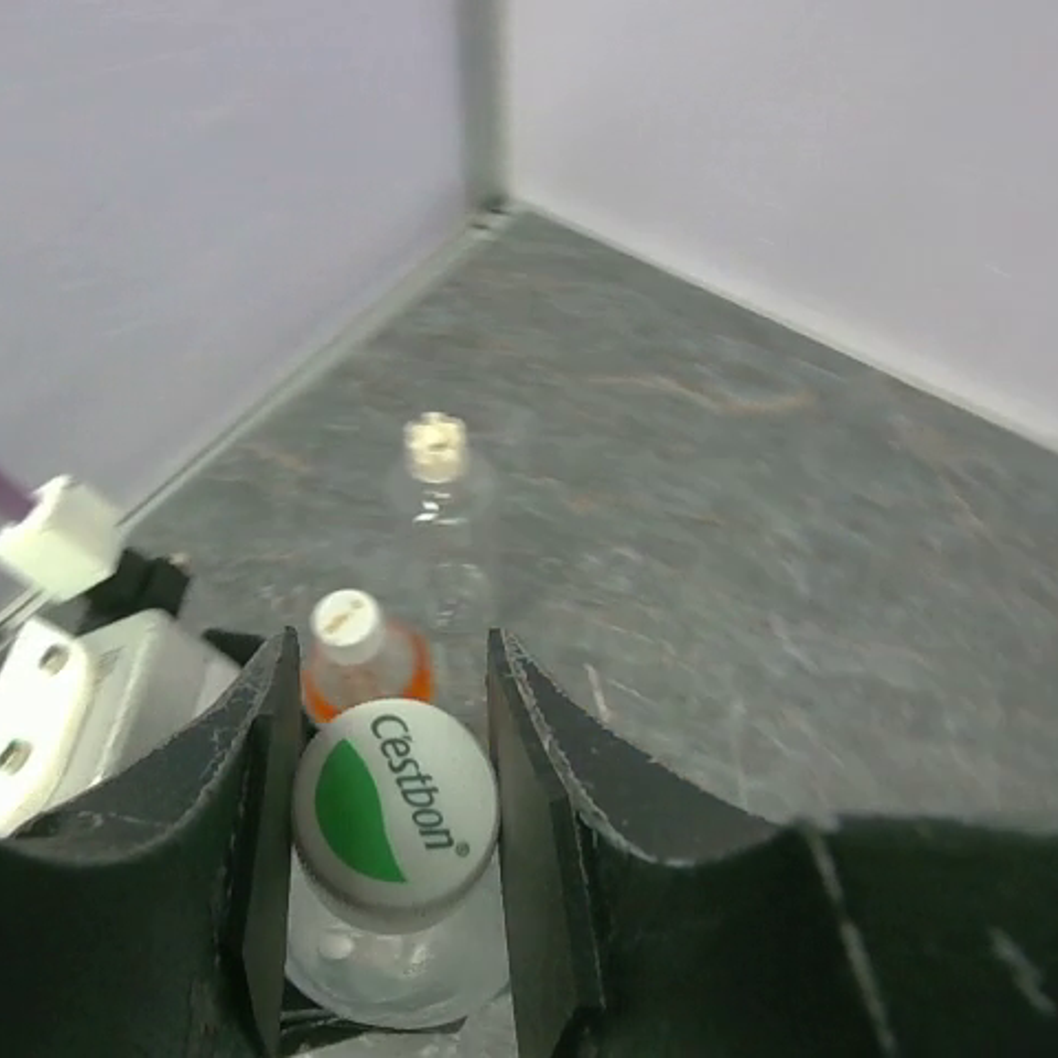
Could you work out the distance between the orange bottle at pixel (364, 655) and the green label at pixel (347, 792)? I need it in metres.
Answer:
0.27 metres
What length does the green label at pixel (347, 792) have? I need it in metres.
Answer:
0.02 metres
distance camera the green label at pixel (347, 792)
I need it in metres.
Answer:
0.12 metres
